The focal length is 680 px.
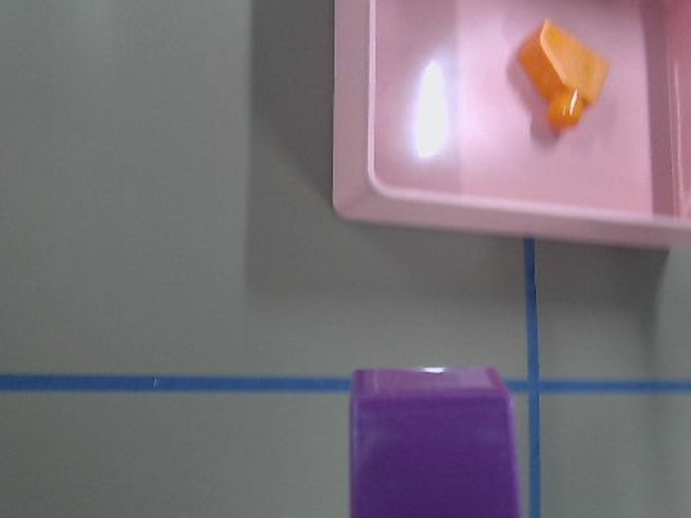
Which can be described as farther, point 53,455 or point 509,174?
point 509,174

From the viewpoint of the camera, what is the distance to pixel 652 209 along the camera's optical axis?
22.11 inches

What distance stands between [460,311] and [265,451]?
6.77 inches

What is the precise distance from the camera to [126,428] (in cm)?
41.6

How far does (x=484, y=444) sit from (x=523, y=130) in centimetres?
44.9

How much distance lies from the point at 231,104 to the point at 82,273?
0.147 meters

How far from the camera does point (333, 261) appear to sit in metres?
0.472

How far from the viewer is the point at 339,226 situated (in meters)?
0.477

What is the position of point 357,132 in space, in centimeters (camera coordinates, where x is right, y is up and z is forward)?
(0.7, 7.5, 40.9)

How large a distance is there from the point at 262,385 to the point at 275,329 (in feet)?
0.126

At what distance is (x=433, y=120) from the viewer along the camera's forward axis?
51.0 centimetres

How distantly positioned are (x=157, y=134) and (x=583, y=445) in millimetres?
383

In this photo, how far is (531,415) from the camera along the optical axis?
50.0 centimetres

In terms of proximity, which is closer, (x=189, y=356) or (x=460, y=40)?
(x=189, y=356)

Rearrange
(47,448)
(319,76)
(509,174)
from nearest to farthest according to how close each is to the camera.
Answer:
(47,448) < (319,76) < (509,174)

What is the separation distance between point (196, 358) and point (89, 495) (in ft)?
0.330

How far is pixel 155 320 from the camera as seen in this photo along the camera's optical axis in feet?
1.413

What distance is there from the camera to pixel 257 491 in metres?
0.432

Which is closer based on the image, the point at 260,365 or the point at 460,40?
the point at 260,365

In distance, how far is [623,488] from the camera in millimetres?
514

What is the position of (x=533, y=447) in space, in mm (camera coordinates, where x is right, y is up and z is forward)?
(141, -141, 496)

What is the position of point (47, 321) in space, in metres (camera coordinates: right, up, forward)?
(-0.177, -0.038, 0.412)

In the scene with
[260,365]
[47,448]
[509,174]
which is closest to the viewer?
[47,448]
